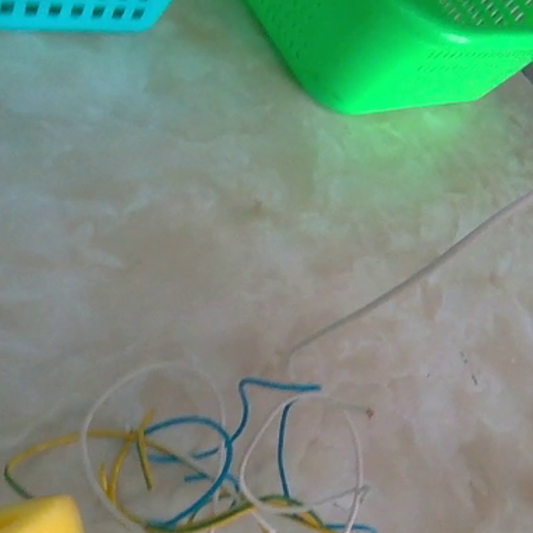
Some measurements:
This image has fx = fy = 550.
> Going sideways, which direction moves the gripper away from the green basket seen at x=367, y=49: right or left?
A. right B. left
B
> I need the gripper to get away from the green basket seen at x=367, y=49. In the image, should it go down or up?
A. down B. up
A
